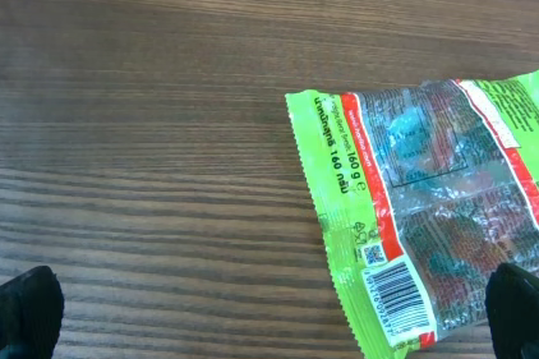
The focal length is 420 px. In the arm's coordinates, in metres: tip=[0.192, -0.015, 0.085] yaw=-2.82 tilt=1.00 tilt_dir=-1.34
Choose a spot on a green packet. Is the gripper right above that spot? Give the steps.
Green packet: at (468, 179)
Where the gripper would land: (238, 334)
Offset right in the picture: about 0.111 m
Offset up in the picture: about 0.073 m
Picture right, in the arm's axes = (cos(yaw), sin(yaw)) = (cos(-2.82), sin(-2.82)) = (-0.949, -0.316)
Picture up, in the arm's axes = (-sin(yaw), cos(yaw)) = (0.316, -0.949)
Move = offset right * picture right + offset up * picture up = 0.111 * (-0.949, -0.316) + 0.073 * (0.316, -0.949) = (-0.082, -0.104) m
New position = tip + move = (0.192, -0.015) + (-0.082, -0.104) = (0.110, -0.119) m
Distance to move = sqrt((-0.082)^2 + (-0.104)^2) = 0.132 m
Lined up (within 0.02 m)? 0.132 >= 0.02, so no
